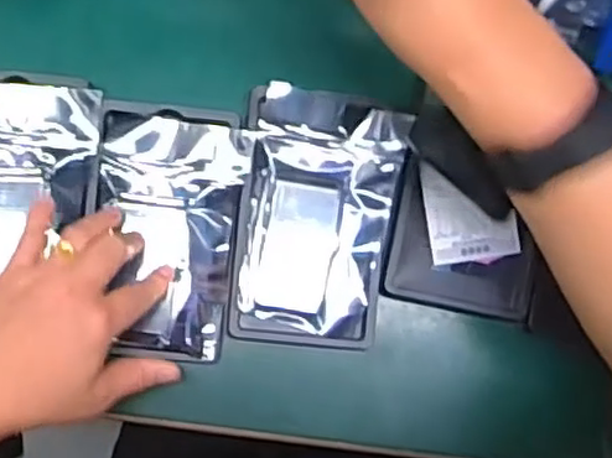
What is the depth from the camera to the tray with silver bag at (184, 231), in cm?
48.5
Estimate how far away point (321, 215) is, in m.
0.474
